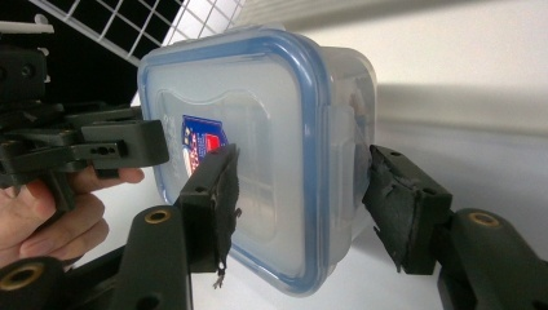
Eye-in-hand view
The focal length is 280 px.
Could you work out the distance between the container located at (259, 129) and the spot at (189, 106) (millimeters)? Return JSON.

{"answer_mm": 51}

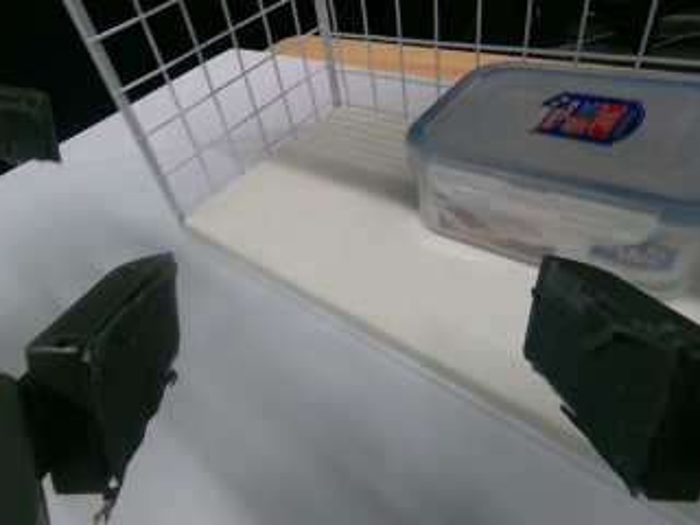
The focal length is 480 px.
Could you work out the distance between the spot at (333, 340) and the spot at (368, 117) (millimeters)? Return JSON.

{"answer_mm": 186}

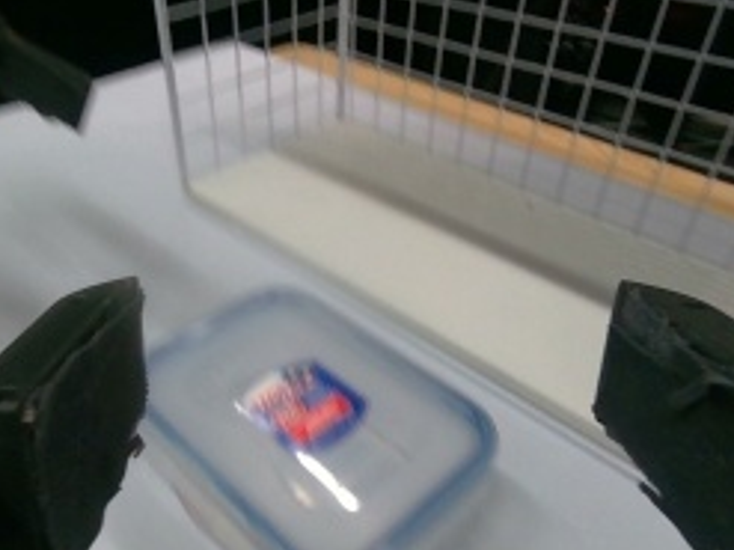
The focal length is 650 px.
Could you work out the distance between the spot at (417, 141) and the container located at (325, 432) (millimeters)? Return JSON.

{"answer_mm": 325}

